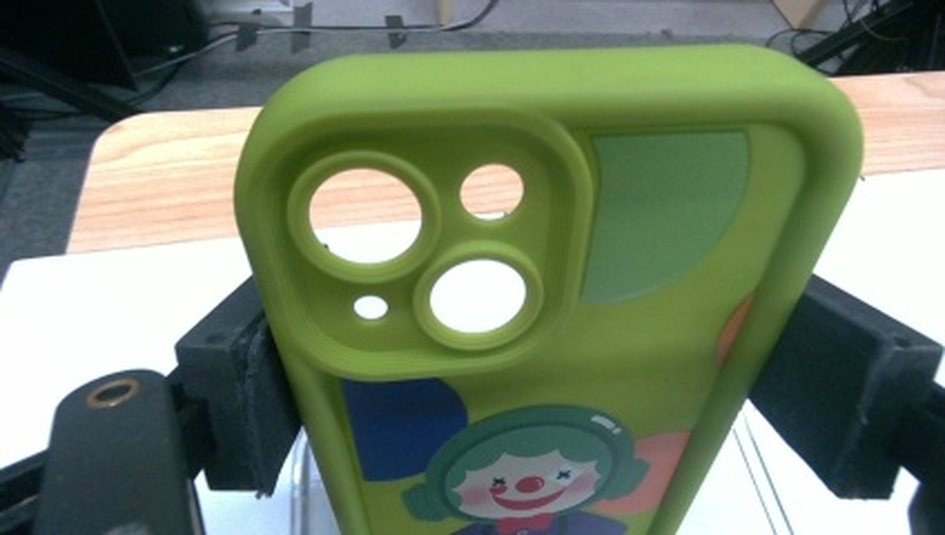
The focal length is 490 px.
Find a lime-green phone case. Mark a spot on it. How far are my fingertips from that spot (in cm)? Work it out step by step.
Where the fingertips would meet: at (515, 276), depth ≈ 11.2 cm
Lime-green phone case: at (536, 224), depth ≈ 6.2 cm
Ahead = object depth - fingertip depth = 6.2 - 11.2 = -5.0 cm
Right of the fingertips ≈ -0.2 cm
Down from the fingertips ≈ -0.8 cm
Total distance = sqrt(ahead^2 + right^2 + down^2) = sqrt((-5.0)^2 + (-0.2)^2 + (-0.8)^2) = 5.1 cm
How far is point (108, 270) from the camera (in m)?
0.20
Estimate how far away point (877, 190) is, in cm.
25.9
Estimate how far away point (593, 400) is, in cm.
8.1
